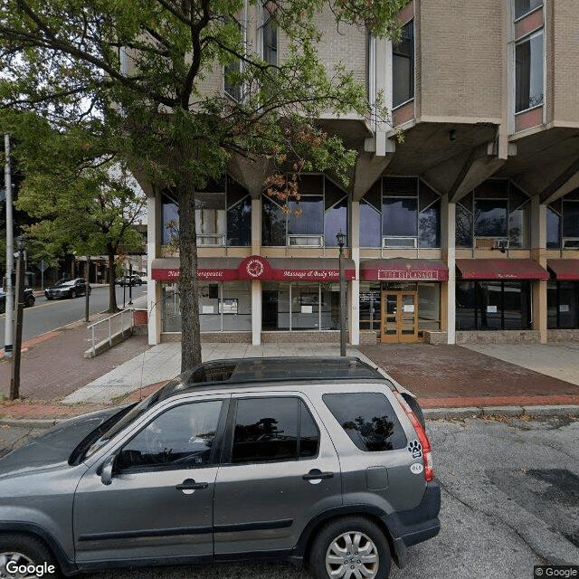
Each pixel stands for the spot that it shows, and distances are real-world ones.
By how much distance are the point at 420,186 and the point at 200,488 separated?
14.0m

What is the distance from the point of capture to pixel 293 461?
8.25 feet

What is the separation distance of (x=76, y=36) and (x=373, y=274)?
1072 cm

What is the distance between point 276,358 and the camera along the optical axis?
3715 millimetres

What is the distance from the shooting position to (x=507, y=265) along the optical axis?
13.1 m

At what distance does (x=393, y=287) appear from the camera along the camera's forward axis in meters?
13.6

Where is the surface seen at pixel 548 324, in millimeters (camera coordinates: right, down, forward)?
(11403, 1532, 13953)

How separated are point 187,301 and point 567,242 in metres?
16.3

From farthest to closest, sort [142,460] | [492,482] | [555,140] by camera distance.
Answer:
[555,140], [492,482], [142,460]

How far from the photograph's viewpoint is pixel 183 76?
6.48 m

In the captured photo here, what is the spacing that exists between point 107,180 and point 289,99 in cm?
506

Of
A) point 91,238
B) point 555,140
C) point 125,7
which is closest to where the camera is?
point 125,7

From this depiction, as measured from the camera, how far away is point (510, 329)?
1367 cm

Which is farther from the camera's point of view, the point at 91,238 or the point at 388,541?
the point at 91,238

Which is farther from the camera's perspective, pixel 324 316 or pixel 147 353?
pixel 324 316

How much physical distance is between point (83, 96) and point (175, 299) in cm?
774

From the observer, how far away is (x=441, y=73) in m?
10.3

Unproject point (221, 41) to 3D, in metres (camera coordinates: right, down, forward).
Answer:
(-1.41, -5.11, 6.53)

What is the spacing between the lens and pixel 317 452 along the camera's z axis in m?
2.55

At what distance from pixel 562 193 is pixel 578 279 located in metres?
3.62

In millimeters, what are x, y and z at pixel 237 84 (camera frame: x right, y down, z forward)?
(-1250, -4924, 7621)

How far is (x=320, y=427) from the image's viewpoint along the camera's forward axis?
2.60 m

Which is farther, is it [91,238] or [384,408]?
[91,238]
